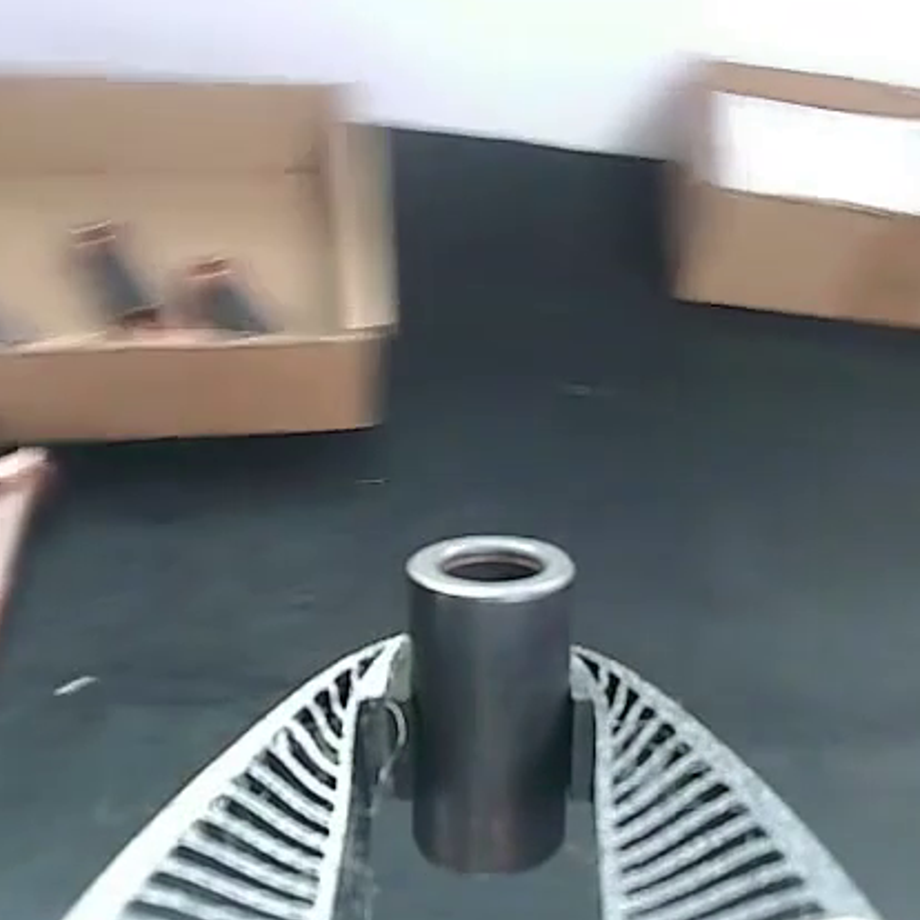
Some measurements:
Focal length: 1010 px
Could you tell me the width of the dark grey cylindrical metal sleeve located at <492, 596>?
Answer: 1.9cm
Estimate the physical length of the dark grey cylindrical metal sleeve located at <492, 596> from the picture.
Answer: 4.2cm
Depth reading at the dark grey cylindrical metal sleeve located at <492, 596>?
Answer: 11.7cm
What distance is the copper bolt located at <7, 485> from the camera at?
Answer: 30.7cm
